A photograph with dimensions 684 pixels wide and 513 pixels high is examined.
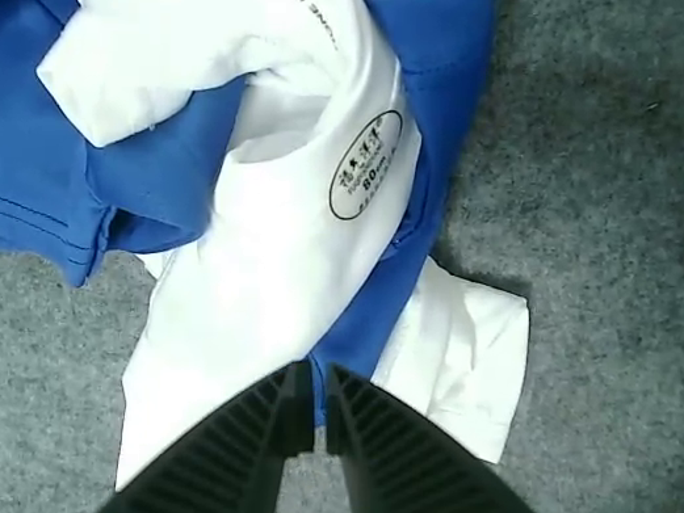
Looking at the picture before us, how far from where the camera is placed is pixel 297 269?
16.6 centimetres

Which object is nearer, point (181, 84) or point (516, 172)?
point (181, 84)

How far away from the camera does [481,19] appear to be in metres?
0.156

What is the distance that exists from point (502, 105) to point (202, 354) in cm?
13.8

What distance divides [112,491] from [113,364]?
0.200ft

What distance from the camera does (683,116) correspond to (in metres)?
0.212

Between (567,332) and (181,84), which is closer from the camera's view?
(181,84)

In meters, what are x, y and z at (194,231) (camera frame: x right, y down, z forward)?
(-0.042, -0.007, 0.168)

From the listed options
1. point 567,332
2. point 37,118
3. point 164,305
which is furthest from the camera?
point 567,332

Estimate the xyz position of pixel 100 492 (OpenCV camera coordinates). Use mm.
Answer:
(-110, 107, 268)

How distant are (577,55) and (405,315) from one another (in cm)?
11.1

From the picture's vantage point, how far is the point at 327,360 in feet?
0.626

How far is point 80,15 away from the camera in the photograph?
0.152 meters

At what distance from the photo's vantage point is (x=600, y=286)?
22.5 centimetres

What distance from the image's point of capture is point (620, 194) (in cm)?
21.9

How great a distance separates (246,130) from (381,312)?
0.072 meters

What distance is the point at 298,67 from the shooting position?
0.618 ft

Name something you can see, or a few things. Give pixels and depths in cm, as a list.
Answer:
- blue shirt [8,158]: 21.6 cm
- white shirt [259,263]: 16.8 cm
